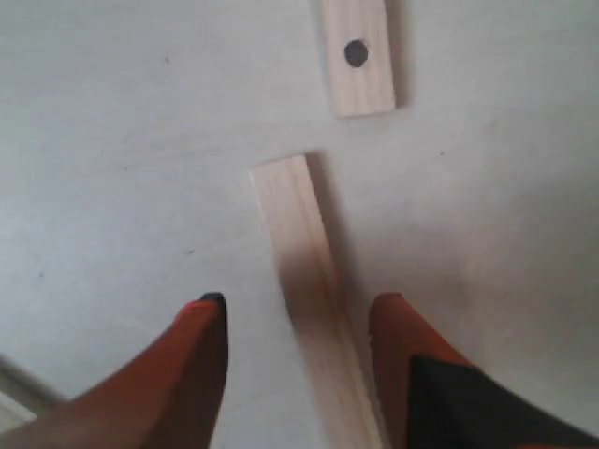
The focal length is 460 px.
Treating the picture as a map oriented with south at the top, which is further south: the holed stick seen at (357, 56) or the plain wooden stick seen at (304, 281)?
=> the holed stick
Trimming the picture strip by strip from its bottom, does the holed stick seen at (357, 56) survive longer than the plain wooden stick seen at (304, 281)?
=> yes
